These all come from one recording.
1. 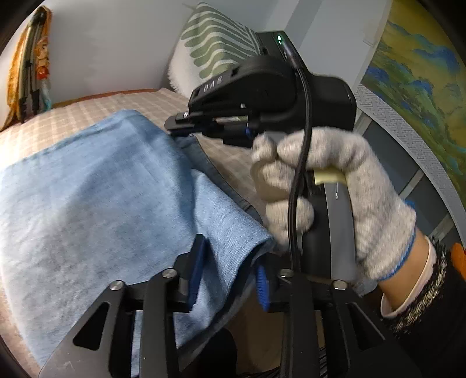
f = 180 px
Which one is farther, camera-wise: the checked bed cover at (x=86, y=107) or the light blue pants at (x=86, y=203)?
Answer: The checked bed cover.
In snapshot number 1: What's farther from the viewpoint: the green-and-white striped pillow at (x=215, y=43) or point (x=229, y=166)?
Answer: The green-and-white striped pillow at (x=215, y=43).
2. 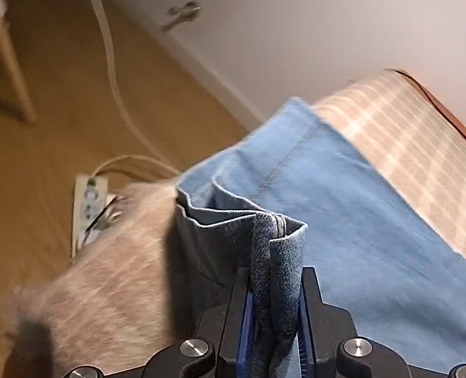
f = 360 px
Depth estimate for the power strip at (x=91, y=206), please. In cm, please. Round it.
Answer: ~50 cm.
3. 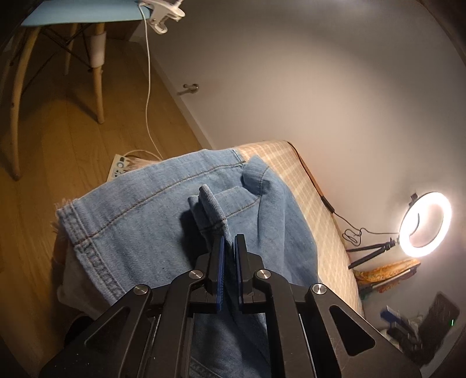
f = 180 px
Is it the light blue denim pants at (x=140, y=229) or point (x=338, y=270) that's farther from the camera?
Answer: Point (x=338, y=270).
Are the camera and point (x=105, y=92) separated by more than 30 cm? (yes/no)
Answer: Yes.
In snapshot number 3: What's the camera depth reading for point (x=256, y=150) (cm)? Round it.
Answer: ~31 cm.
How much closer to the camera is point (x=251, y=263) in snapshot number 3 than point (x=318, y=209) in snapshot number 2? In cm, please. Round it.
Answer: 11 cm.
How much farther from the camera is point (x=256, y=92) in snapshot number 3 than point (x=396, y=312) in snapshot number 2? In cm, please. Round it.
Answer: 37 cm.
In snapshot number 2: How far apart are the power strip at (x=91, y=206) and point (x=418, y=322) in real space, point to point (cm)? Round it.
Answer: ~45 cm.
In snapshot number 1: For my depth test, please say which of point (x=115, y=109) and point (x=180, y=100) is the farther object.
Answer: Point (x=180, y=100).
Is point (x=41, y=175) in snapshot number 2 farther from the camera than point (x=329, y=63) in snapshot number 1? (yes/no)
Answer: No.
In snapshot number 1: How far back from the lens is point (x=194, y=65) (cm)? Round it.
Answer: ~47 cm.
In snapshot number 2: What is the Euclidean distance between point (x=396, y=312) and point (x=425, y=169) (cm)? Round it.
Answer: ~21 cm.
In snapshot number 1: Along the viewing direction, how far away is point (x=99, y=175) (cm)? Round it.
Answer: ~13 cm.
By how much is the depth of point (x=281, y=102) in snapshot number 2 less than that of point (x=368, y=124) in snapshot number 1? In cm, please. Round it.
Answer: 16 cm.
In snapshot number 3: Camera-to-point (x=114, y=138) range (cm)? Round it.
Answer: ~47 cm.
